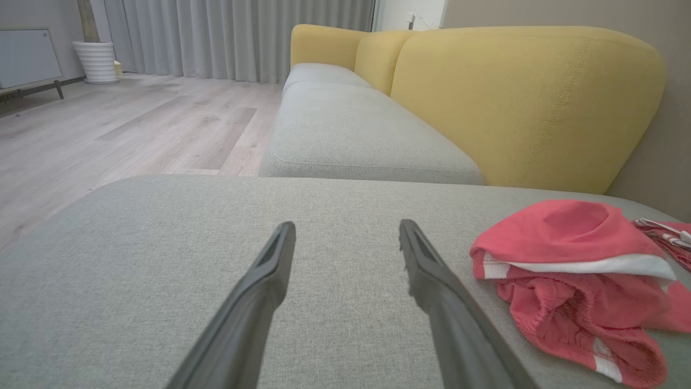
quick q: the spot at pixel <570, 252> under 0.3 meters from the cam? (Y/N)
Y.
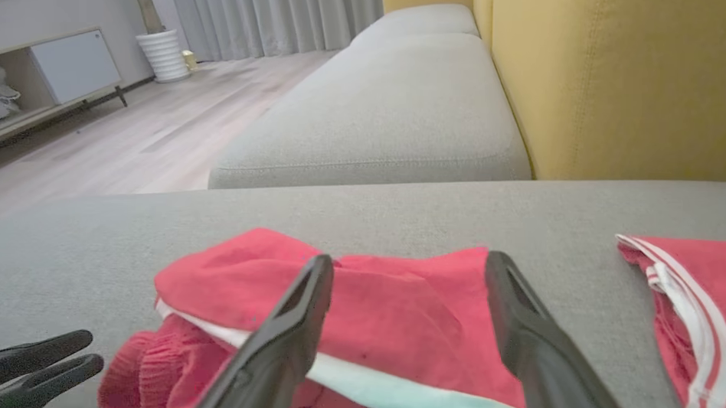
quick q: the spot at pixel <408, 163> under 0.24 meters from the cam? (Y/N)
N.
